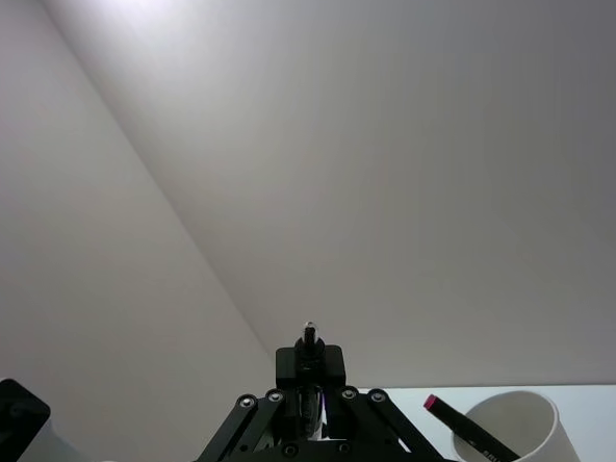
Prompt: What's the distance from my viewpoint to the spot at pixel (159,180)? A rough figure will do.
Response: approximately 823 millimeters

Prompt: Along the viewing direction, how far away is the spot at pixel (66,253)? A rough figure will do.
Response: approximately 683 millimeters

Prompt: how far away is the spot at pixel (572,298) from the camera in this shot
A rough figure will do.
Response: approximately 499 millimeters

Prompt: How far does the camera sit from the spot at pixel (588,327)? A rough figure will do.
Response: approximately 501 millimeters

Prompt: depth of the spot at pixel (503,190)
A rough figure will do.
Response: approximately 474 millimeters

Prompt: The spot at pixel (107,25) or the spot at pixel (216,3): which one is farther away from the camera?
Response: the spot at pixel (107,25)

